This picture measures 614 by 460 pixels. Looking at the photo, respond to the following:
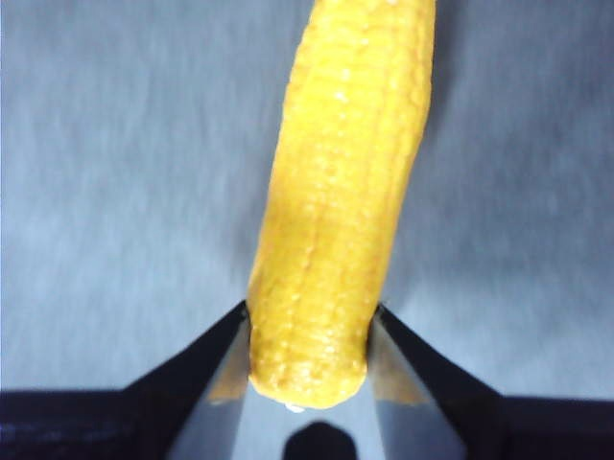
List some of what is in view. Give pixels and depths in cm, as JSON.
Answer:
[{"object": "corn", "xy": [335, 211], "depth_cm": 11.1}]

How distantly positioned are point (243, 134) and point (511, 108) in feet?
0.287

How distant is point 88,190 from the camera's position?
6.18 inches

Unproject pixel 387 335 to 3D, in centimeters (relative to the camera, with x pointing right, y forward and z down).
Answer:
(1.8, 11.0, 2.7)

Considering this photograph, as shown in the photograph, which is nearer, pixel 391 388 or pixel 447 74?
pixel 391 388

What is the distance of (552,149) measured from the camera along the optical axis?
141 mm

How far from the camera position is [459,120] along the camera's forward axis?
0.140m

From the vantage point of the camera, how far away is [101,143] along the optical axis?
0.151m

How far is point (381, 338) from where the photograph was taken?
0.113 m

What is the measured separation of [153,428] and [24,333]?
0.457 ft

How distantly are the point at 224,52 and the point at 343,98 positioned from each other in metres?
0.054

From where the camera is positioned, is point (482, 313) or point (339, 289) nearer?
point (339, 289)

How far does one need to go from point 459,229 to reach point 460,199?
1.1cm

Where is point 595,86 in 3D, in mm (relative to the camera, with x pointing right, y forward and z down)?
(87, 135, -44)

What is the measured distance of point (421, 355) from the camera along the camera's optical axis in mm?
100

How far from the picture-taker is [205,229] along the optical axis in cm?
15.8

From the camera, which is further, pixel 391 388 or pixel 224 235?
pixel 224 235

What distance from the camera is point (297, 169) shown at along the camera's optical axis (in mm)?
113
